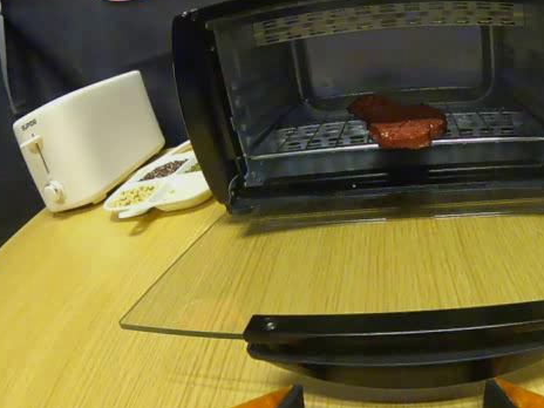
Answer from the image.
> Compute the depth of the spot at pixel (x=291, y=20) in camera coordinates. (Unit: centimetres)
About 28.3cm
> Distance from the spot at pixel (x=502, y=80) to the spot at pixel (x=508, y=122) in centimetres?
About 10.2cm
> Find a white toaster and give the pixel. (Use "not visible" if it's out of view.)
(x=85, y=137)
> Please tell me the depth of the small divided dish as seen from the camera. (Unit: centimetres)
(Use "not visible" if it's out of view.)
About 39.9cm
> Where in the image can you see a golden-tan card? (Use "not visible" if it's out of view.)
not visible
